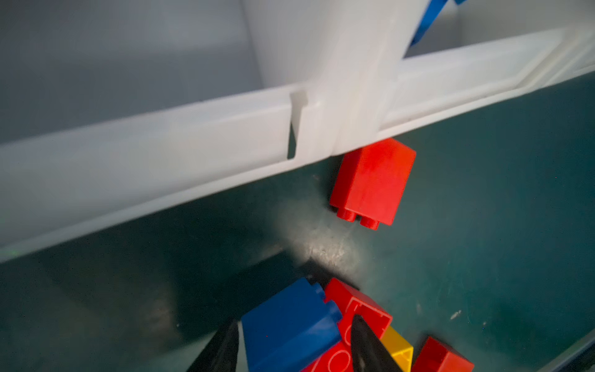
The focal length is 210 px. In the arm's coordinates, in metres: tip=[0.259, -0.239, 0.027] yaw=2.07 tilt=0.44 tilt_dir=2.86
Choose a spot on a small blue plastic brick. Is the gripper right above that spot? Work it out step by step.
Small blue plastic brick: pixel (290, 328)
Where the gripper would land: (292, 320)
Offset right in the picture ≈ -0.003 m
Offset up in the picture ≈ 0.001 m
Picture right, in the arm's axes = (cos(yaw), sin(yaw)) = (cos(2.07), sin(2.07)) = (-0.479, 0.878)
Picture up, in the arm's axes = (-sin(yaw), cos(yaw)) = (-0.878, -0.479)
Move = offset right × picture right + offset up × picture up = -0.003 × (-0.479, 0.878) + 0.001 × (-0.878, -0.479) = (0.001, -0.003) m
Target = tip + move = (0.259, -0.239) + (0.001, -0.003) = (0.260, -0.242) m
Length of the move = √(0.001² + (-0.003)²) = 0.003 m
Lined up (within 0.02 m)? 0.003 < 0.02, so yes
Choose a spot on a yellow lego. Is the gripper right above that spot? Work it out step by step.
Yellow lego: pixel (399, 347)
Where the gripper would land: (292, 320)
Offset right in the picture ≈ 0.066 m
Offset up in the picture ≈ -0.034 m
Picture right, in the arm's axes = (cos(yaw), sin(yaw)) = (cos(2.07), sin(2.07)) = (-0.479, 0.878)
Picture up, in the arm's axes = (-sin(yaw), cos(yaw)) = (-0.878, -0.479)
Move = offset right × picture right + offset up × picture up = 0.066 × (-0.479, 0.878) + (-0.034) × (-0.878, -0.479) = (-0.002, 0.074) m
Target = tip + move = (0.259, -0.239) + (-0.002, 0.074) = (0.257, -0.165) m
Length of the move = √((-0.002)² + 0.074²) = 0.074 m
Lined up (within 0.02 m)? 0.074 ≥ 0.02, so no
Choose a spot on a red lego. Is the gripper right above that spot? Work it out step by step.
Red lego: pixel (375, 171)
Where the gripper would land: (292, 320)
Offset right in the picture ≈ 0.044 m
Offset up in the picture ≈ 0.062 m
Picture right, in the arm's axes = (cos(yaw), sin(yaw)) = (cos(2.07), sin(2.07)) = (-0.479, 0.878)
Picture up, in the arm's axes = (-sin(yaw), cos(yaw)) = (-0.878, -0.479)
Move = offset right × picture right + offset up × picture up = 0.044 × (-0.479, 0.878) + 0.062 × (-0.878, -0.479) = (-0.076, 0.009) m
Target = tip + move = (0.259, -0.239) + (-0.076, 0.009) = (0.183, -0.230) m
Length of the move = √((-0.076)² + 0.009²) = 0.077 m
Lined up (within 0.02 m)? 0.077 ≥ 0.02, so no
